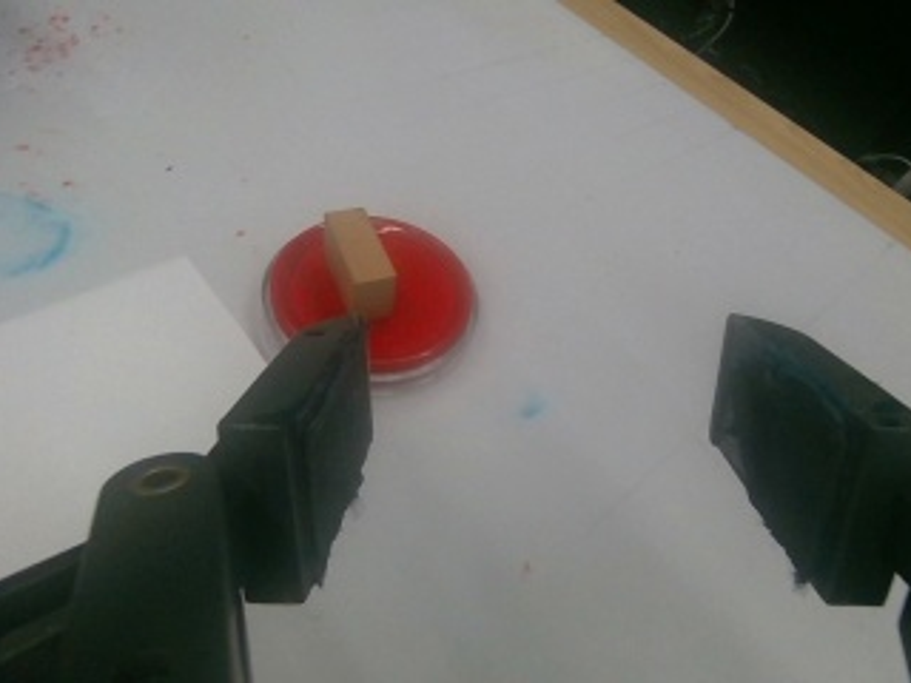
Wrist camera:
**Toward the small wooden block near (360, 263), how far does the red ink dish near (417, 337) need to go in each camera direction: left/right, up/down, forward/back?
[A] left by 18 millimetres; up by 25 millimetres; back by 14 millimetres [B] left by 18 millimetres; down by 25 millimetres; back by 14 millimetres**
[A] left by 18 millimetres; up by 25 millimetres; back by 14 millimetres

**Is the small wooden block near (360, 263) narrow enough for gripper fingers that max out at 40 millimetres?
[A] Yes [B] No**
[A] Yes

